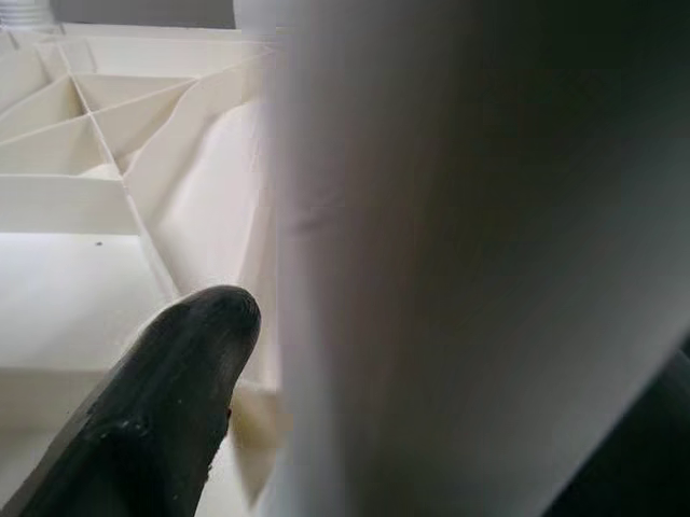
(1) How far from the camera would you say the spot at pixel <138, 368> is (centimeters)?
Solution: 6.3 cm.
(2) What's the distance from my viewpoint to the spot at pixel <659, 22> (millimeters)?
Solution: 112 mm.
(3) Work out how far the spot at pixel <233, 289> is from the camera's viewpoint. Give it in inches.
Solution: 3.5 in.
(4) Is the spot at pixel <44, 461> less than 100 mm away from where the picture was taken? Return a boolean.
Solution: True
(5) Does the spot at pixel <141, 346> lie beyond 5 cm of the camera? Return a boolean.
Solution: True
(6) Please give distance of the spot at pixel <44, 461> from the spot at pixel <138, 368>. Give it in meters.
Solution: 0.015 m.
